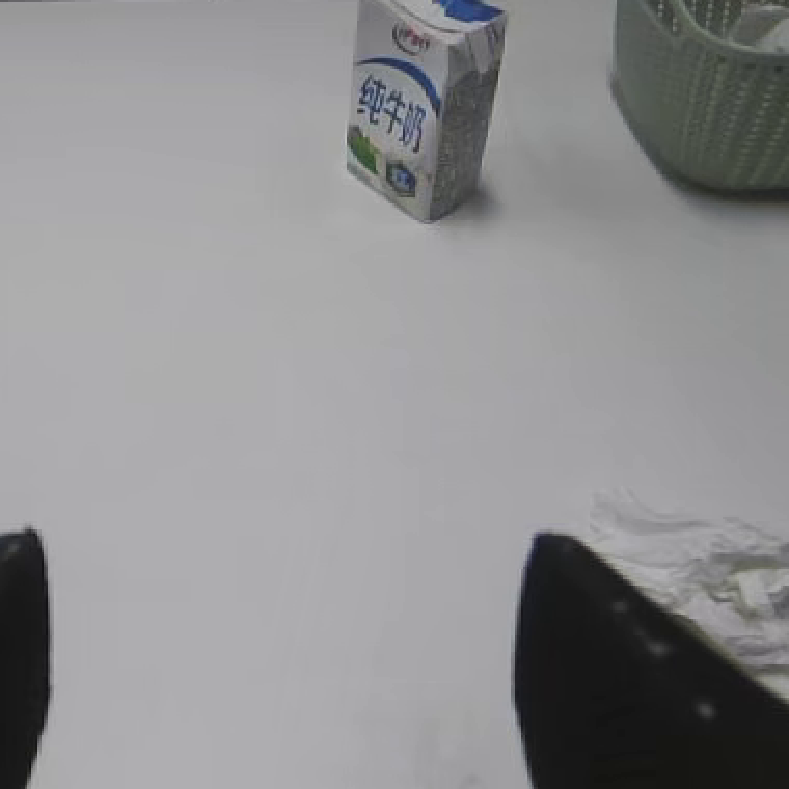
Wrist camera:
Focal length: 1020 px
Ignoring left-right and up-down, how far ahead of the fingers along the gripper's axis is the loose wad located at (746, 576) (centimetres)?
21.3 centimetres
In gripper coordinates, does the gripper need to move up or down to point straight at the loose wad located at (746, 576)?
Down
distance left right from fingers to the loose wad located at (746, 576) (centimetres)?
16.8 centimetres to the right
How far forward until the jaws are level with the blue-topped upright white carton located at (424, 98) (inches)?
15.1 inches
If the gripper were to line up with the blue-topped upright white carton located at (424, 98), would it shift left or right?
Right
